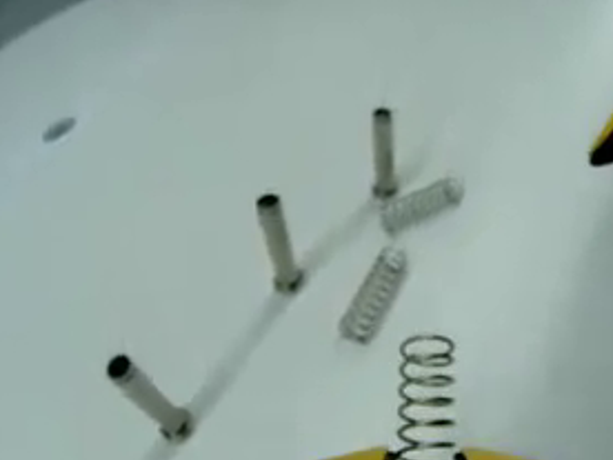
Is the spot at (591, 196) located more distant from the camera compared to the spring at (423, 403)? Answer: yes
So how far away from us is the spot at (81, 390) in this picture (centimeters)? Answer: About 22.2cm from the camera.
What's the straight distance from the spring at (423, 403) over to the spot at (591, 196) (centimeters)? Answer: Straight line: 18.2cm.
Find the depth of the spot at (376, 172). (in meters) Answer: Looks like 0.280m.
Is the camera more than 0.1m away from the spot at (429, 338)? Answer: yes
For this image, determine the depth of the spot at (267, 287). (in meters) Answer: The camera is 0.252m from the spot at (267, 287).
